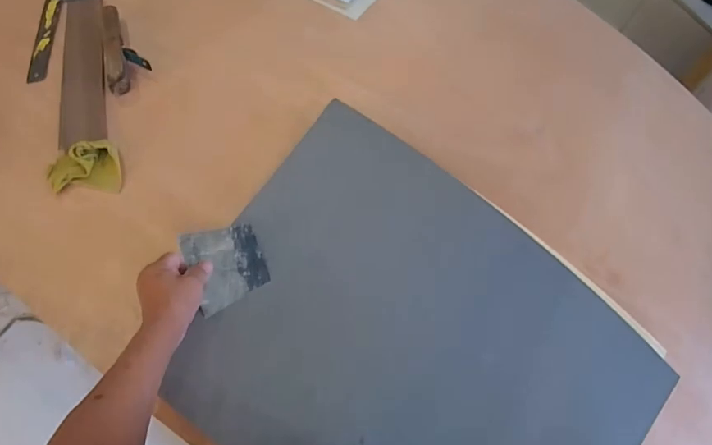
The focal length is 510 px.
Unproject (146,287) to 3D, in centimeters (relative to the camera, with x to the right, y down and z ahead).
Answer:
(-24.8, 7.4, 55.8)

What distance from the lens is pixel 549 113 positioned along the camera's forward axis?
2.832 ft

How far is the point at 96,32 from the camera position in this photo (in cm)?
79.4

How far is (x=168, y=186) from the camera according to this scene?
2.257ft

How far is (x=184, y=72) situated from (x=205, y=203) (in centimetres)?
25.1

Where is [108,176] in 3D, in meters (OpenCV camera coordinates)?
(-0.357, -0.078, 0.676)

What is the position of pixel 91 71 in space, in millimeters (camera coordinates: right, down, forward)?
(-430, -272, 744)

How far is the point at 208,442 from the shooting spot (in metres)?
0.55

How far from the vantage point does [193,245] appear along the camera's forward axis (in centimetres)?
62.3

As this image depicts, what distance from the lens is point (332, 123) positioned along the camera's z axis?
726 millimetres

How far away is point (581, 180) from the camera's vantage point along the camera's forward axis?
31.77 inches

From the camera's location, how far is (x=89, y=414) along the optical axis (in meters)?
0.40

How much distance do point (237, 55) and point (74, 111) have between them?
28.4 cm

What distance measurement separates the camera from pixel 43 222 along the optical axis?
63.5 cm
